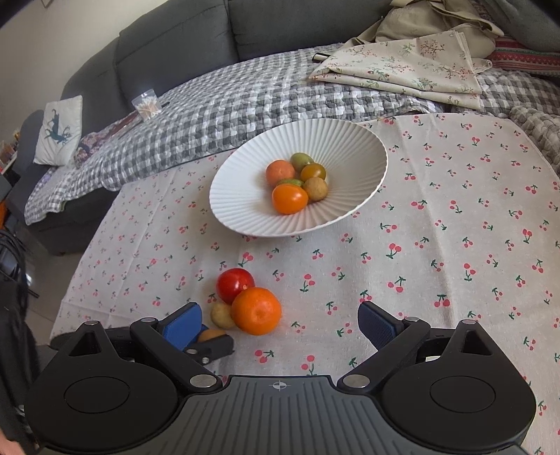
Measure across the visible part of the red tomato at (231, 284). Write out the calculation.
Physical size ~ 3.6 cm
Edges: (218, 295), (248, 272)
Size in pixels = sqrt((248 - 218)**2 + (295 - 272)**2) = 38 px
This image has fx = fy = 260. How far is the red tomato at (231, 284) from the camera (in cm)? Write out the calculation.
Distance = focal length * physical size / size in pixels = 260 * 3.6 / 38 = 24.6 cm
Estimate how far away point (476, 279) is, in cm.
18.3
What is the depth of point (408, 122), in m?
0.316
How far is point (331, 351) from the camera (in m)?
0.195
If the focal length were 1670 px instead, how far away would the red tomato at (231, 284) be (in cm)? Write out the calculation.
Distance = focal length * physical size / size in pixels = 1670 * 3.6 / 38 = 158.2 cm
